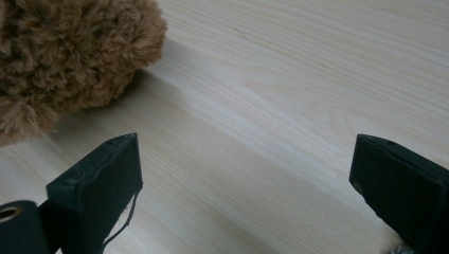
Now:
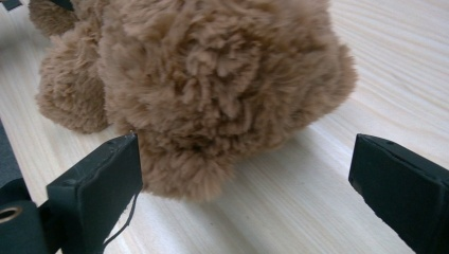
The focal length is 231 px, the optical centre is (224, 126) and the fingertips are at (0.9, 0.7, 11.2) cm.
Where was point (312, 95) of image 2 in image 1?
[106, 37]
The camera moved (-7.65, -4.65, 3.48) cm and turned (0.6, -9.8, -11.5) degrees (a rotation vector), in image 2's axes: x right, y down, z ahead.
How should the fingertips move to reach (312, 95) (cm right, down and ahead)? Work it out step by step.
Same point in image 1: (106, 37)
Lens distortion: small
With the camera's turn undone = (106, 37) rotated by (-0.6, 9.8, 11.5) degrees = (170, 29)
Disparity in x = 170 − 312 = -142 px
Pixels from centre = 170 − 224 = -54 px
Depth = (focal length × move right − pixels from centre × move ahead) / disparity = (231 × (-7.65) − (-54) × 3.48) / (-142) = (-1767.15 − (-187.92)) / (-142) = -1579.23 / (-142) = 11.1 cm
Right of the camera = (x − centre x) × depth / focal length = (312 − 224) × 11.1 / 231 = 4.2 cm
Down from the camera = (y − centre y) × depth / focal length = (95 − 126) × 11.1 / 231 = -1.5 cm
Offset = (right, down, depth) − fingertips = (4.2, -1.5, 11.1) − (0.9, 0.7, 11.2) = (3.3, -2.2, -0.1) cm
Would closing now pinch that exact spot? no
